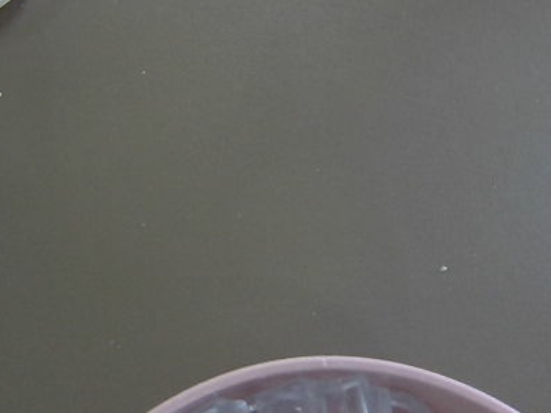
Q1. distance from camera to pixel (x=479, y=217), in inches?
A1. 12.2 inches

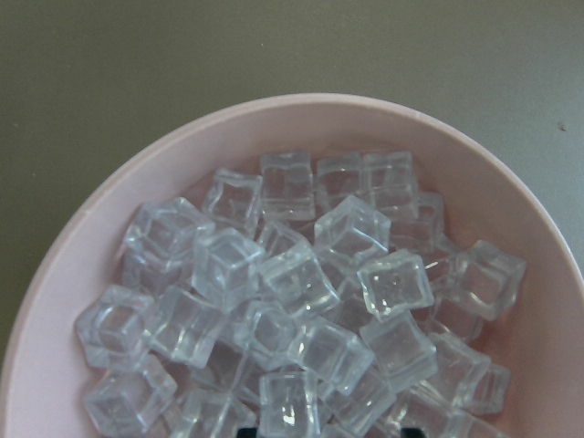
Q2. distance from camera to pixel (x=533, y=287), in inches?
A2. 6.8 inches

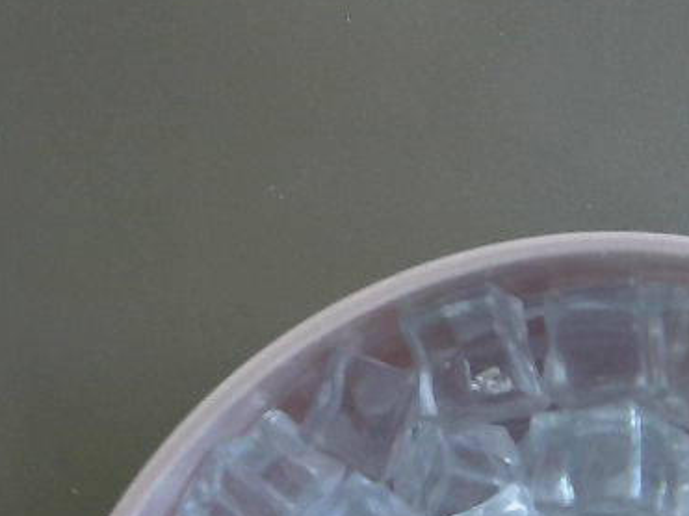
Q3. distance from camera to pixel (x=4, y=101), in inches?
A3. 9.5 inches

